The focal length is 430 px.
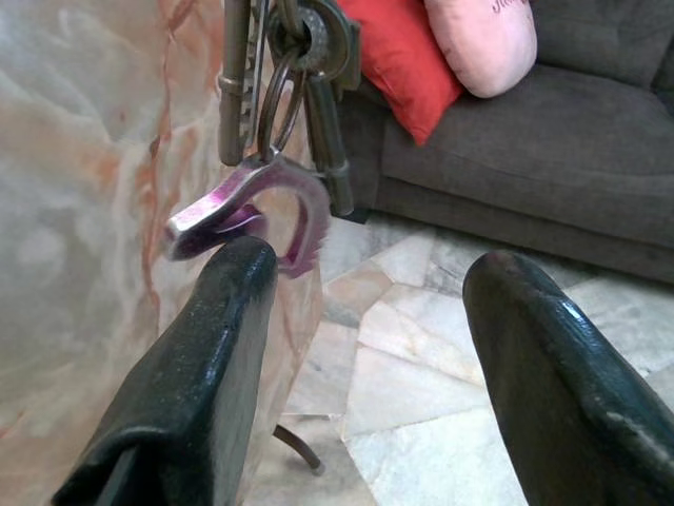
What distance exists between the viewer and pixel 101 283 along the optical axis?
0.259 metres

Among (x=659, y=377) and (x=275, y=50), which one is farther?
(x=659, y=377)

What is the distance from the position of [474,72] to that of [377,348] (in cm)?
65.6

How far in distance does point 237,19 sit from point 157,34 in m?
0.212

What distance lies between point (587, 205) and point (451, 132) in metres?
0.349

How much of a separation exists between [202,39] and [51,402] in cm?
25.8

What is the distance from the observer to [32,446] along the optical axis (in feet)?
0.765

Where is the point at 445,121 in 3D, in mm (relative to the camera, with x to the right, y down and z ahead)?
(252, -294, 982)

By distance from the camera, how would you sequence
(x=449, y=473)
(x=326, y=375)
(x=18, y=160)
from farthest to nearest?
1. (x=326, y=375)
2. (x=449, y=473)
3. (x=18, y=160)

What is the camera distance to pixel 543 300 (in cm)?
7.4

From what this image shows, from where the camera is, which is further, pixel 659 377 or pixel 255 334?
pixel 659 377

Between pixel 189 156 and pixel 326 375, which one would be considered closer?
pixel 189 156

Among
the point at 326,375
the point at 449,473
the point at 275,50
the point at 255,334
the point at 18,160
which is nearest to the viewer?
the point at 255,334

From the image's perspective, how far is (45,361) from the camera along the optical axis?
231mm

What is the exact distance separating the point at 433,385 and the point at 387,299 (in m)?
0.251

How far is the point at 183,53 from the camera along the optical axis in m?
0.294

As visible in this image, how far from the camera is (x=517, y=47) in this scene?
3.166 ft

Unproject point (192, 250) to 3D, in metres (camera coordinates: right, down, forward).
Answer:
(-0.038, 0.000, 0.110)

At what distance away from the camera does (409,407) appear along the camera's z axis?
89.2cm

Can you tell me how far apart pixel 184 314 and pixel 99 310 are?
0.229 m

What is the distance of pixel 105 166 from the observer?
246 millimetres

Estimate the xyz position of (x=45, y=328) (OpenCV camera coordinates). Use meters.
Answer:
(-0.156, 0.043, 0.227)

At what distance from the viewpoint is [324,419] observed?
0.873 m
